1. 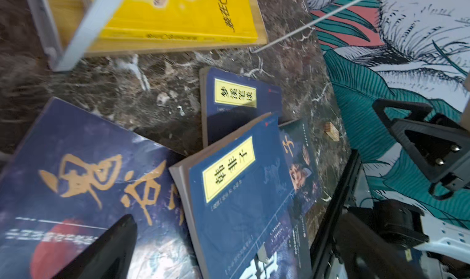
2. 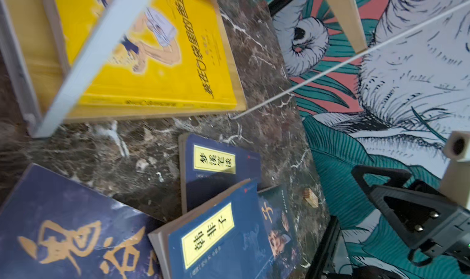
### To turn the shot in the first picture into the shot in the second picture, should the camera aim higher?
yes

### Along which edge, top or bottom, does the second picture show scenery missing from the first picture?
top

